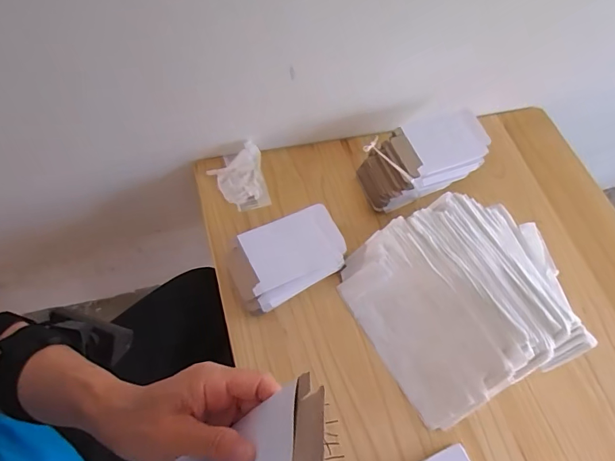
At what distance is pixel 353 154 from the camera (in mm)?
805

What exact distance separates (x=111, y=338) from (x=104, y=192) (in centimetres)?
52.8

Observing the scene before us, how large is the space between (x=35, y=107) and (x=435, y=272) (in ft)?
2.129

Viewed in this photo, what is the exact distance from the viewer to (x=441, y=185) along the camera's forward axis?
747 mm

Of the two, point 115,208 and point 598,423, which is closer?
point 598,423

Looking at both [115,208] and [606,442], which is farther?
[115,208]

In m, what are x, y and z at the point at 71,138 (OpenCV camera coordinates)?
(-0.390, -0.152, 0.702)

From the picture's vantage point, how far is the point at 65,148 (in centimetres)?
71.3

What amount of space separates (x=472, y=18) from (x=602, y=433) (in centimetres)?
68.4

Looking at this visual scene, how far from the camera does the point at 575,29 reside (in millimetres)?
836

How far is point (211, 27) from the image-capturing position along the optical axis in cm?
54.5

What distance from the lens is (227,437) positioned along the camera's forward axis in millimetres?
267

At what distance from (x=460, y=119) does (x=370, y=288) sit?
1.107 ft

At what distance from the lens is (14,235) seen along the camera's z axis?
32.17 inches

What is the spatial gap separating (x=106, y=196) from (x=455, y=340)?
0.680 meters

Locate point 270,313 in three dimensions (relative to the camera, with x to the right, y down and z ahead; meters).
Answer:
(-0.057, 0.127, 0.649)

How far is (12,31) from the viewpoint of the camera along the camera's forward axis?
49.5 cm

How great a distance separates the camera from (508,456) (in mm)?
571

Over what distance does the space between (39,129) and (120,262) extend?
1.340 ft

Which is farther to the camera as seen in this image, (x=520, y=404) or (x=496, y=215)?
(x=496, y=215)

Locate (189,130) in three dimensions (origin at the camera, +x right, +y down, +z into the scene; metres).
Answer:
(-0.203, -0.172, 0.728)

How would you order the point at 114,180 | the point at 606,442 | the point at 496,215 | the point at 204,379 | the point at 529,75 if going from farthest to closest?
the point at 529,75
the point at 114,180
the point at 496,215
the point at 606,442
the point at 204,379

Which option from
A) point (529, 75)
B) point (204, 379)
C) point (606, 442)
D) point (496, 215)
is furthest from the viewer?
point (529, 75)
